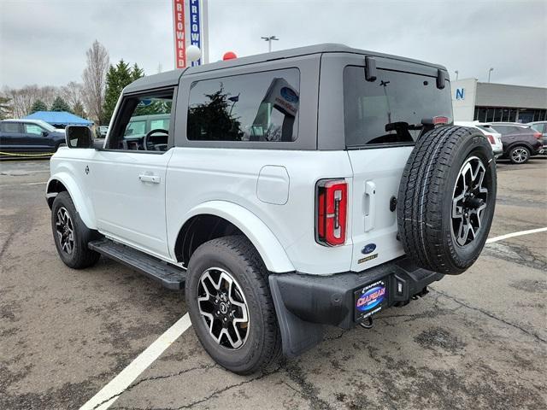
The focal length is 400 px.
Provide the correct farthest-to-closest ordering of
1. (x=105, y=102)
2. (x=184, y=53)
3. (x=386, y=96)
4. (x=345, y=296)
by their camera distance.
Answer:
1. (x=105, y=102)
2. (x=184, y=53)
3. (x=386, y=96)
4. (x=345, y=296)

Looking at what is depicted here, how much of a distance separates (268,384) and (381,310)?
2.77 ft

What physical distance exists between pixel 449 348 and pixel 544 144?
17.8 metres

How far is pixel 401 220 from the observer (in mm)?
2344

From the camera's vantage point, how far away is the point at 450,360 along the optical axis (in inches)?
110

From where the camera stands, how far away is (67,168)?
14.1ft

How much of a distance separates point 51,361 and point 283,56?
254 centimetres

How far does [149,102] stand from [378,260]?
249 cm

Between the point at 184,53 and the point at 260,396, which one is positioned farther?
the point at 184,53

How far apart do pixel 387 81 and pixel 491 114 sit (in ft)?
131

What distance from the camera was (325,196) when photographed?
2.10 meters

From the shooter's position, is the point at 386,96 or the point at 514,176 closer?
the point at 386,96

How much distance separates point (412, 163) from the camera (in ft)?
7.68

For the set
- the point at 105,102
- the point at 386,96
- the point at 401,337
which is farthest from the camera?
the point at 105,102

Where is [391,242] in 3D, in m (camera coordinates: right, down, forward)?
(0.72, 0.23, 2.48)

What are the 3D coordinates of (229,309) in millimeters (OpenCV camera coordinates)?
(-283, 672, 2596)

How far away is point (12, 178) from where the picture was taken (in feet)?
41.3

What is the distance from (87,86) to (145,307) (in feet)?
178

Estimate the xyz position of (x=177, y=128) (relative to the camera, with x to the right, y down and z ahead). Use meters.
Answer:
(-0.72, -0.57, 3.02)

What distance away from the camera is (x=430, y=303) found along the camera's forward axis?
3.68 m

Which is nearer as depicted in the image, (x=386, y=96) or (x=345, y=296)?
(x=345, y=296)

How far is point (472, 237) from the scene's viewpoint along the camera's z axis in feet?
8.69

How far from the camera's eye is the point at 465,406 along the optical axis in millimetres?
2322
